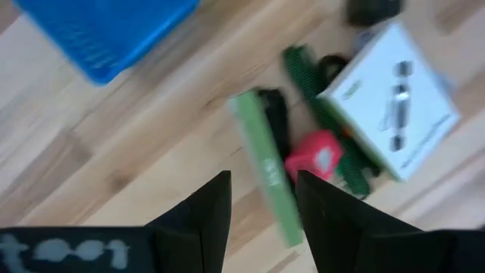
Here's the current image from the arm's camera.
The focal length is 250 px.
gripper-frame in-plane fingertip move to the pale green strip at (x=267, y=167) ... right by 0.2 inches, down by 0.8 inches
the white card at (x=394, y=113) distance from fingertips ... 6.4 inches
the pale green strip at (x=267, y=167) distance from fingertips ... 2.3 inches
